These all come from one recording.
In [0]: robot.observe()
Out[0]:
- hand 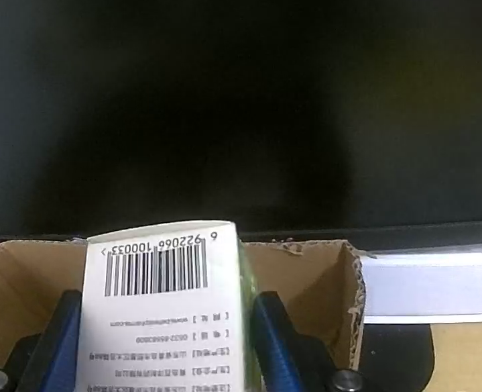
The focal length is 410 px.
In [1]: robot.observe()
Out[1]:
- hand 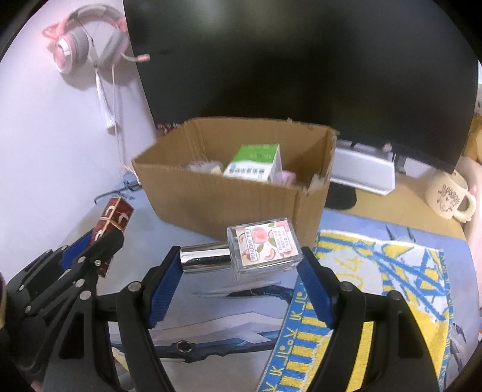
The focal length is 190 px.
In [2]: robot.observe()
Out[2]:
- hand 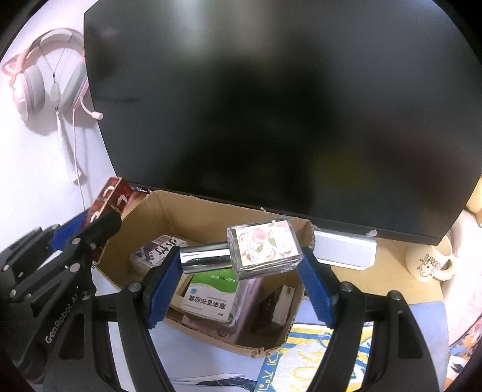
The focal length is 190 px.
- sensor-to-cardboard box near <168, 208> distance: 11.1 inches.
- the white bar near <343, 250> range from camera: 9.9 inches.
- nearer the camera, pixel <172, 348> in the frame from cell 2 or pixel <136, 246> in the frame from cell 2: Pixel <172, 348> in the frame from cell 2.
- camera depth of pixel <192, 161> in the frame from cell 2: 9.0 inches.
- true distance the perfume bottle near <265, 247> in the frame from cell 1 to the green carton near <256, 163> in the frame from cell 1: 3.9 inches.
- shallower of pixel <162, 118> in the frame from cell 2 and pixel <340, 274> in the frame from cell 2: Pixel <162, 118> in the frame from cell 2.
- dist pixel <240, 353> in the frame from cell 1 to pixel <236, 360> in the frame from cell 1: 0.3 inches.
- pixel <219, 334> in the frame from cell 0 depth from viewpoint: 3.7 inches.
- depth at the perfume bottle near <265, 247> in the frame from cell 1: 4.2 inches.
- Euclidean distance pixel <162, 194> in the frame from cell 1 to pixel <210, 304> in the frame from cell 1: 5.4 inches.
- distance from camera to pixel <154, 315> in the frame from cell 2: 2.5 inches.
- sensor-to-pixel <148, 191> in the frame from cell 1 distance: 8.8 inches.
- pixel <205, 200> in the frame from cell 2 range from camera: 9.7 inches.
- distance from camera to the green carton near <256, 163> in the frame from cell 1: 7.2 inches.
